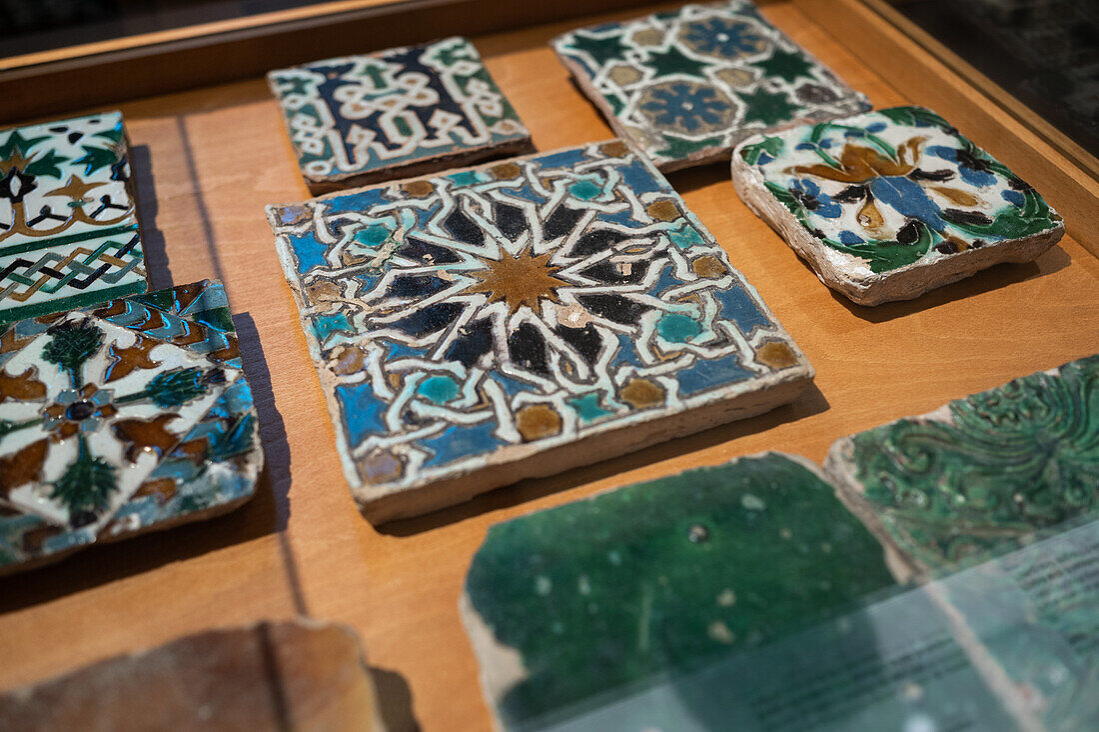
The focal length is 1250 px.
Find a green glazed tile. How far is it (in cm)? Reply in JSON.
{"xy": [660, 582], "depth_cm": 41.8}
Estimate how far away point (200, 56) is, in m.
0.622
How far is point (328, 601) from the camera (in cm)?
43.8
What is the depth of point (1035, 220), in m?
0.521
